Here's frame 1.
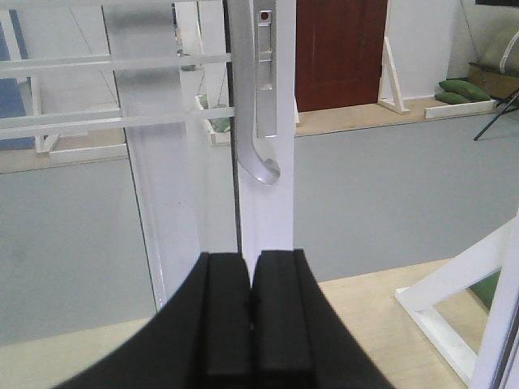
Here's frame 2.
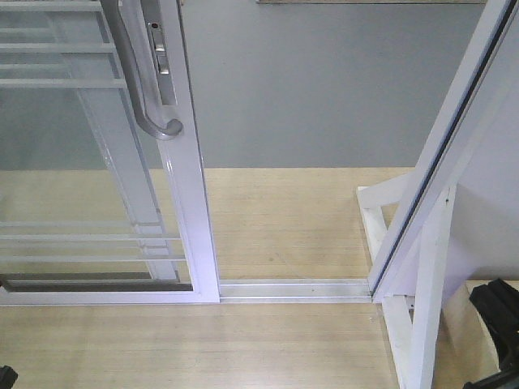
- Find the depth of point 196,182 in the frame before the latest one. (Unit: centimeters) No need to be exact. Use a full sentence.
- The distance from the camera to point 196,182 in the frame before the latest one is 54 cm.
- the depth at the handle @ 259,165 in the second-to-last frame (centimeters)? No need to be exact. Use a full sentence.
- The handle @ 259,165 in the second-to-last frame lies at roughly 48 cm from the camera.
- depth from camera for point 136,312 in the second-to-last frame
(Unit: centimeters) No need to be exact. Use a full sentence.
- The estimated depth of point 136,312 in the second-to-last frame from the camera is 136 cm.
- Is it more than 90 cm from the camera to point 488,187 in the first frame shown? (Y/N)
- Y
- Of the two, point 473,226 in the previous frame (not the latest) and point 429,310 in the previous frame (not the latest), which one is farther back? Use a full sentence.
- From the camera's viewpoint, the farther of point 473,226 in the previous frame (not the latest) and point 429,310 in the previous frame (not the latest) is point 473,226 in the previous frame (not the latest).
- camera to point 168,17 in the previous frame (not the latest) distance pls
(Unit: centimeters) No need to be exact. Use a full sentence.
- From where the picture was taken, point 168,17 in the previous frame (not the latest) is about 44 cm away.
